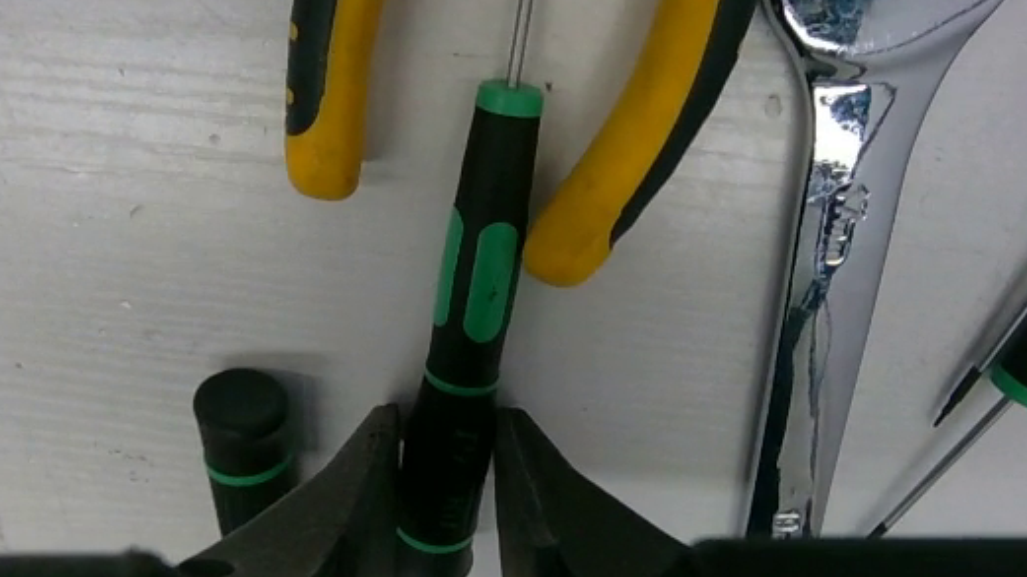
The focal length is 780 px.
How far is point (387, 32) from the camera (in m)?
0.114
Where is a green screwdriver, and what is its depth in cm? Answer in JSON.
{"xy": [448, 448], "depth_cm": 13.5}
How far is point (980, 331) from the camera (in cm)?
13.3
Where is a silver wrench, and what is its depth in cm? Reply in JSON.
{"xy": [876, 30], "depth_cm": 10.7}
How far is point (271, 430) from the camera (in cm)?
13.8
